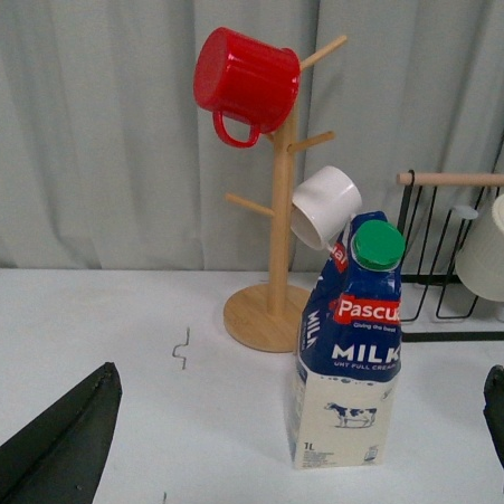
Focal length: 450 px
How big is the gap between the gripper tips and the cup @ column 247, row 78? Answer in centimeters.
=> About 30.8 cm
